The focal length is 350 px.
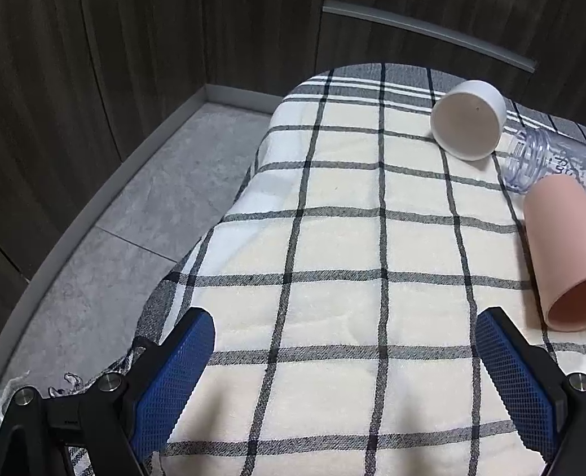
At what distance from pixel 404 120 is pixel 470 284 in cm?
19.4

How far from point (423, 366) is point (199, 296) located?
0.14 metres

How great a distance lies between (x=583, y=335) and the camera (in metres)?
0.18

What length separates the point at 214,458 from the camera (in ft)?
0.48

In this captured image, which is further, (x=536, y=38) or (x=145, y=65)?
(x=145, y=65)

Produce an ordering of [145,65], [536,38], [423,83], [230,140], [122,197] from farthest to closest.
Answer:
1. [230,140]
2. [122,197]
3. [145,65]
4. [536,38]
5. [423,83]

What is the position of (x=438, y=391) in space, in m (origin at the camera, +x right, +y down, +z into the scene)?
(0.079, 0.089, 0.170)

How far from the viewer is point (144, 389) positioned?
7.4cm

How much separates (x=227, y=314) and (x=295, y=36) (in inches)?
35.97

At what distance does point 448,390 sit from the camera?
170mm

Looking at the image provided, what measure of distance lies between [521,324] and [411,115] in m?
0.24

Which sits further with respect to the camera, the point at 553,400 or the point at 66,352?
the point at 66,352

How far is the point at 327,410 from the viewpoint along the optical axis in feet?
0.54

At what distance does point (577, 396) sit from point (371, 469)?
0.407 ft

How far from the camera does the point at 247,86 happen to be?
3.485 feet

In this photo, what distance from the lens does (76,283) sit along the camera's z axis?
744 millimetres

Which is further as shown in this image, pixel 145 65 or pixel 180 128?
pixel 180 128

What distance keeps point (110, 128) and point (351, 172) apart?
2.439 feet

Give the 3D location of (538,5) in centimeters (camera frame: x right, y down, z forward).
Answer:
(57.4, -56.5, 53.8)

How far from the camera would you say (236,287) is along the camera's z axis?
0.21m

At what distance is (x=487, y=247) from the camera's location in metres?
0.23

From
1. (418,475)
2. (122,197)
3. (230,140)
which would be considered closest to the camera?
(418,475)

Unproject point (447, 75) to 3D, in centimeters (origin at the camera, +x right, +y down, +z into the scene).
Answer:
(21.2, -23.0, 41.4)
